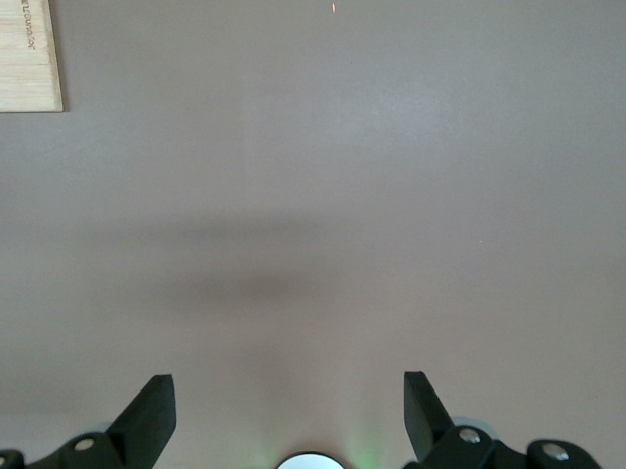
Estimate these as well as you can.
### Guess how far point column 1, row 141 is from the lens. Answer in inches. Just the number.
24.1

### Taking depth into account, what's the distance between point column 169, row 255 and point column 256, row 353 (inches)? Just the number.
8.7

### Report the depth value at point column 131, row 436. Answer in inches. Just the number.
4.5

